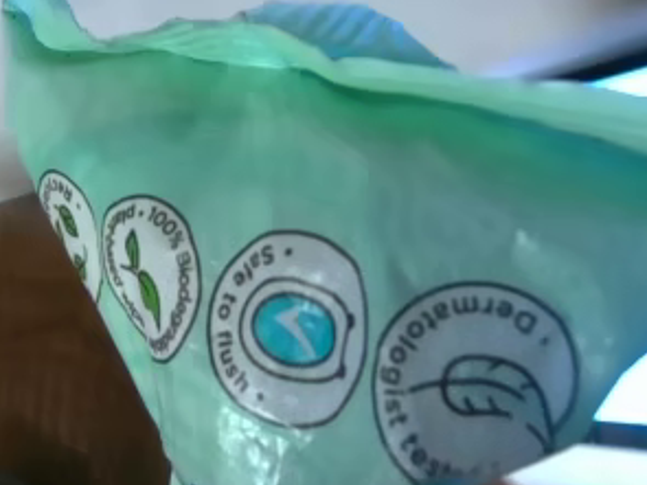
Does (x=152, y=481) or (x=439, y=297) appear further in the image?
(x=152, y=481)

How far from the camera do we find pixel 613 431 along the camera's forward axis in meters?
0.160

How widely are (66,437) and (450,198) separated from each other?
50.8 centimetres

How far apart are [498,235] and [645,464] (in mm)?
113

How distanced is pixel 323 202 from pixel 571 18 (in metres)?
0.221

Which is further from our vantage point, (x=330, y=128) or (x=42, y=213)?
(x=42, y=213)

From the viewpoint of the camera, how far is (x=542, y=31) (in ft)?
0.883

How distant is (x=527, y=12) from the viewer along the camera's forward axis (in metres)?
0.256

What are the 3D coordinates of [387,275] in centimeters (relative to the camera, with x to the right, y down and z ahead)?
(0.6, 0.3, 6.8)

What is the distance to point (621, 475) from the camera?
165 millimetres

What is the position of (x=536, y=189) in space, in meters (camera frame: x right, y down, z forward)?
(0.020, -0.005, 0.070)

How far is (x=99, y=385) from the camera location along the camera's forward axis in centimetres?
49.0

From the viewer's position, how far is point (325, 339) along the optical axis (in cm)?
6.7

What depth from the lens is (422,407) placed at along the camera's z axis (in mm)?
66

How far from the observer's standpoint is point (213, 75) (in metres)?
0.077

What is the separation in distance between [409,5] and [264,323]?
21.9 centimetres

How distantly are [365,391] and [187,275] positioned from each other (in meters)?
0.021

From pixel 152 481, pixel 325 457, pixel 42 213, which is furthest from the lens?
pixel 42 213

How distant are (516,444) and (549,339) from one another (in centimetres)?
1.0

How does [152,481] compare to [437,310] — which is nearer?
[437,310]

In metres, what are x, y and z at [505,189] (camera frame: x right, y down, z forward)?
(0.017, -0.005, 0.070)

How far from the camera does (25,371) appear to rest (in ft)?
1.953

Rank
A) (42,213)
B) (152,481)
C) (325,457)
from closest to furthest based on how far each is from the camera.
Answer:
(325,457) → (152,481) → (42,213)
